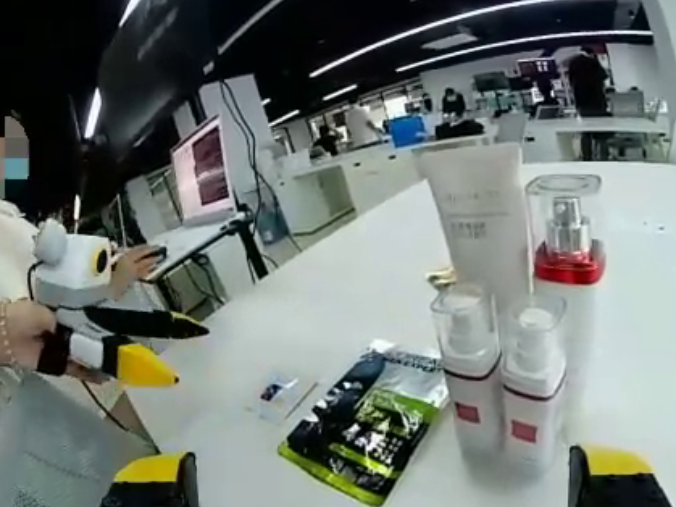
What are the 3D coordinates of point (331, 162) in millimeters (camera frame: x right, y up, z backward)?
(-79, 913, -3337)

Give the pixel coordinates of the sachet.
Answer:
(279, 393)

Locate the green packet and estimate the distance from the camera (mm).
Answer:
(367, 423), 249 mm

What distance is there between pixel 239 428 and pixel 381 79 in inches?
226.39

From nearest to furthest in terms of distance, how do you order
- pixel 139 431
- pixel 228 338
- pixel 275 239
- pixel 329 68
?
pixel 139 431, pixel 228 338, pixel 275 239, pixel 329 68

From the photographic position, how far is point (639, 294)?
0.836 feet

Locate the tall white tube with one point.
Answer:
(478,231)

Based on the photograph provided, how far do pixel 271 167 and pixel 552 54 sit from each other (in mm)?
4465

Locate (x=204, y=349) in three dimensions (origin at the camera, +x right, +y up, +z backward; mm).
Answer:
(-218, -145, -502)

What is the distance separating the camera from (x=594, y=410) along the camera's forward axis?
0.173 metres

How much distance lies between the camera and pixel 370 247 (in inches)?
26.16

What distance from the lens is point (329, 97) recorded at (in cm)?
522.5

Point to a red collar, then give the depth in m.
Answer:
[568, 263], 0.140 m

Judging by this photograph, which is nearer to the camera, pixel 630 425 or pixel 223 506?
pixel 630 425

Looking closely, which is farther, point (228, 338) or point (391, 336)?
point (228, 338)

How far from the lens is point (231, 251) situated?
2217 millimetres

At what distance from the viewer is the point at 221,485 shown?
23.5 cm

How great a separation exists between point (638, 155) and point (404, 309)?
3.488 metres

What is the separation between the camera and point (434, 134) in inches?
107.47

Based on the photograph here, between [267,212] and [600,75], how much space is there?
4.314 m

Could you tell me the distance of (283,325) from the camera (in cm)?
48.3
